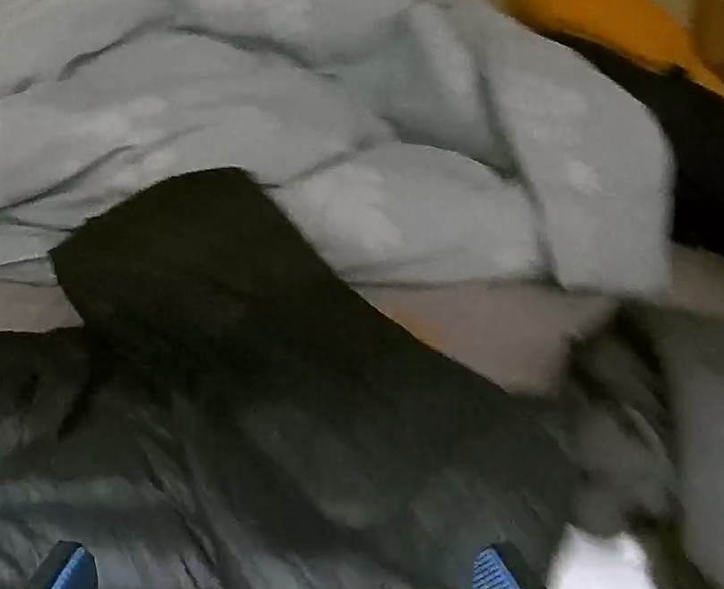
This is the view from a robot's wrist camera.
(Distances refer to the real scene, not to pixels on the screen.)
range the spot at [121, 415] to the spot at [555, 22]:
83.7 cm.
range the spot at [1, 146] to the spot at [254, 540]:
39.4 cm.
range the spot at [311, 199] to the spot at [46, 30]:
33.4 cm.
